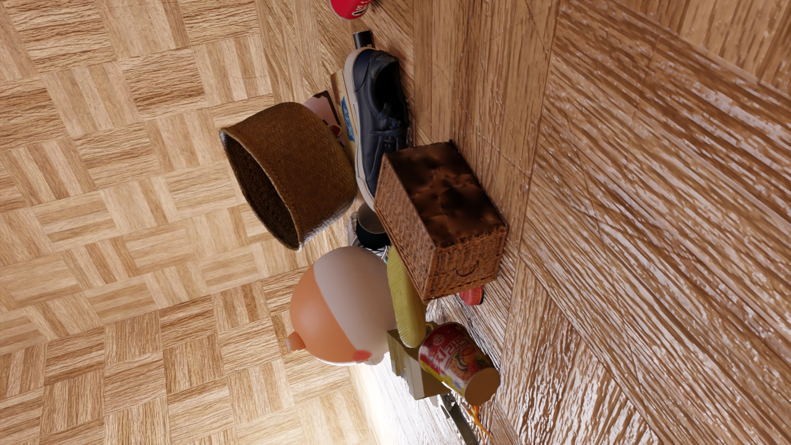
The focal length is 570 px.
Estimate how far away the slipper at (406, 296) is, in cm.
94.8
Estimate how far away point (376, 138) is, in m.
0.89
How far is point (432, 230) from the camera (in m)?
0.71
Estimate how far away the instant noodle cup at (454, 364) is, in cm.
90.4
